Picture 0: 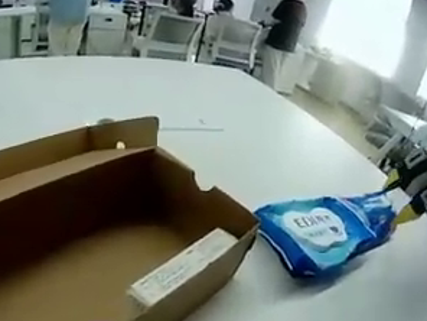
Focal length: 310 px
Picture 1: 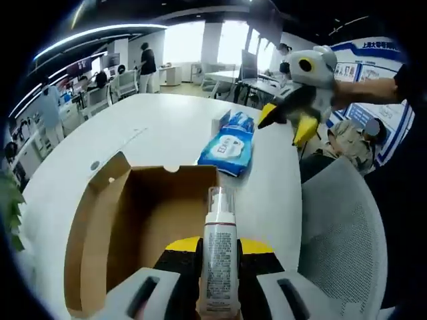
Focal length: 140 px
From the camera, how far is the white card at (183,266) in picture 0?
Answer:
Close to 0.24 m.
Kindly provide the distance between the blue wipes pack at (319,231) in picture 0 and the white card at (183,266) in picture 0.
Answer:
0.22 m or so.
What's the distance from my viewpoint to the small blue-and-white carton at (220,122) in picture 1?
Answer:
The small blue-and-white carton at (220,122) in picture 1 sits about 0.43 m away.
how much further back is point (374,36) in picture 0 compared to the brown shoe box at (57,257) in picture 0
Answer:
Roughly 3.54 m farther from the camera.
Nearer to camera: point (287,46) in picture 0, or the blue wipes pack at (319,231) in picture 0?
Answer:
The closer one is the blue wipes pack at (319,231) in picture 0.
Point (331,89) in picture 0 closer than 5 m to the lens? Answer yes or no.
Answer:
Yes.
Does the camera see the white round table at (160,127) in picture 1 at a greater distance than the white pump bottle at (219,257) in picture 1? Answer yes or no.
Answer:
Yes.
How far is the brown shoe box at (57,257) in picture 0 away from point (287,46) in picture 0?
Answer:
I'd say 3.25 m.
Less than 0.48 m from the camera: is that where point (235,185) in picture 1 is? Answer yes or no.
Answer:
Yes.
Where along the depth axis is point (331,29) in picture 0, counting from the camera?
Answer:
4.38 m from the camera.
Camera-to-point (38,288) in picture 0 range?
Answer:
0.24 m, roughly.
